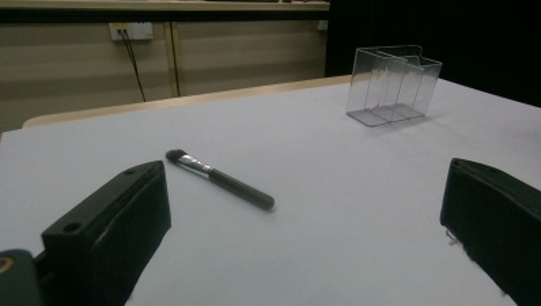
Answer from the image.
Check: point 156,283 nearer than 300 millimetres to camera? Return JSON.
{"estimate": true}
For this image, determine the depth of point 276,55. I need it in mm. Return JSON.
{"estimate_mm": 1760}
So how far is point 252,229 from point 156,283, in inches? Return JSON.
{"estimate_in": 3.2}
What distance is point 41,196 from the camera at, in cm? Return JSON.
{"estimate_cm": 27.0}
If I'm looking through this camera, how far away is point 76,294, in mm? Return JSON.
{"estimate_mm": 59}
